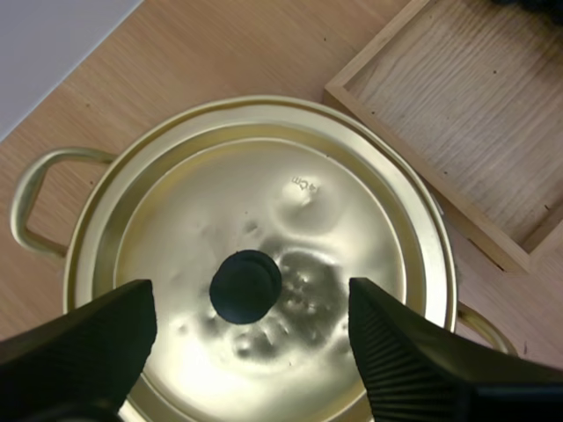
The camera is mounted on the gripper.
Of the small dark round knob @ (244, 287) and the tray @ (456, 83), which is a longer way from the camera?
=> The tray
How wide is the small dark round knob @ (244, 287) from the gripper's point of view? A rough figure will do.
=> About 24 mm
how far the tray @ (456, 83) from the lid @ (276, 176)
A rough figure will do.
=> About 146 mm
